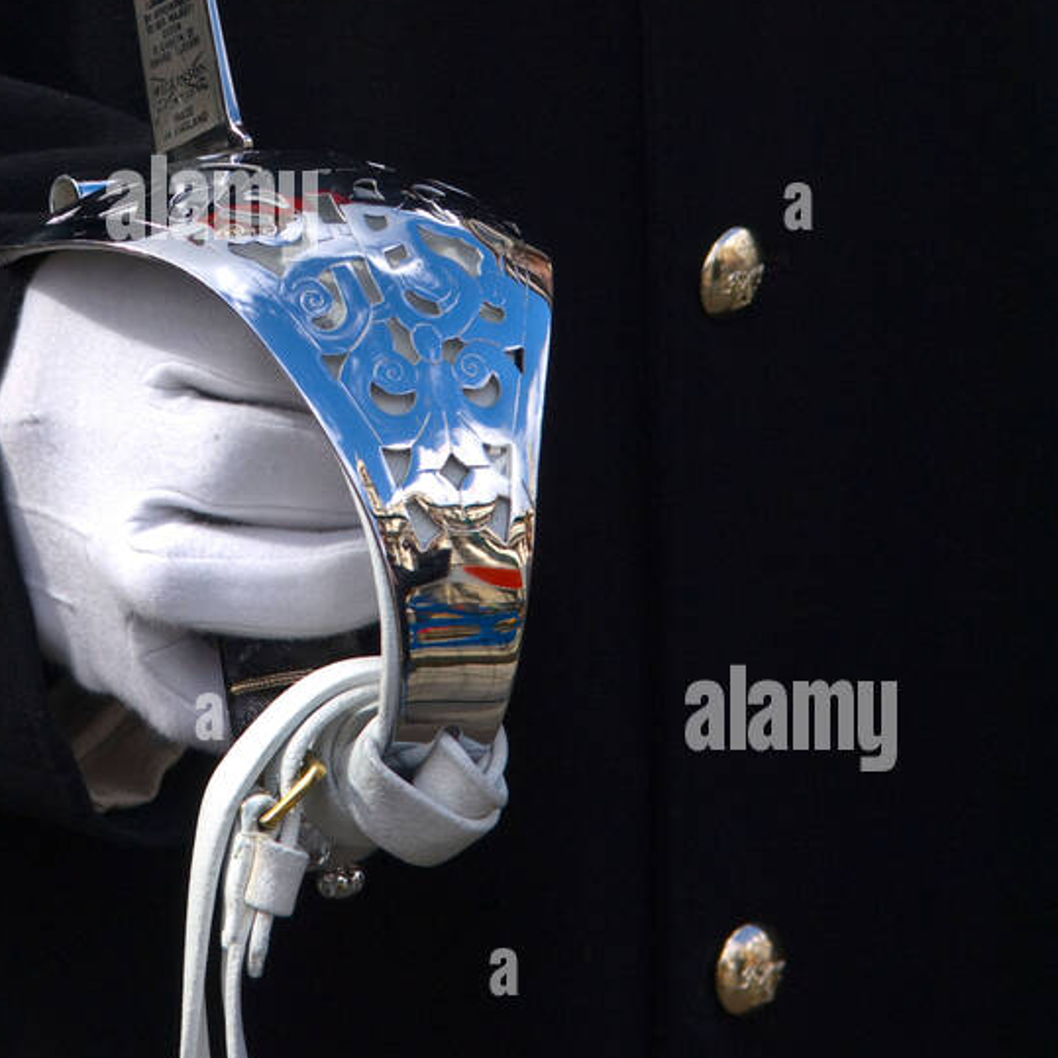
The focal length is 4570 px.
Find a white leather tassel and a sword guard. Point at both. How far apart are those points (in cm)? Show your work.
White leather tassel: pixel (246, 921), depth ≈ 103.6 cm
Sword guard: pixel (377, 391), depth ≈ 103.9 cm
Offset across the image ≈ 12.3 cm
Depth offset = 103.9 − 103.6 = 0.3 cm
Straight-line distance = √(offset across the image² + depth offset²) = √(12.3² + 0.3²) = 12.3 cm
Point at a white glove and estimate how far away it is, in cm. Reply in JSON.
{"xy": [163, 491], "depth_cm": 107.3}
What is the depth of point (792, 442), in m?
1.276
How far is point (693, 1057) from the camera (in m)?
1.259
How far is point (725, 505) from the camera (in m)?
1.265
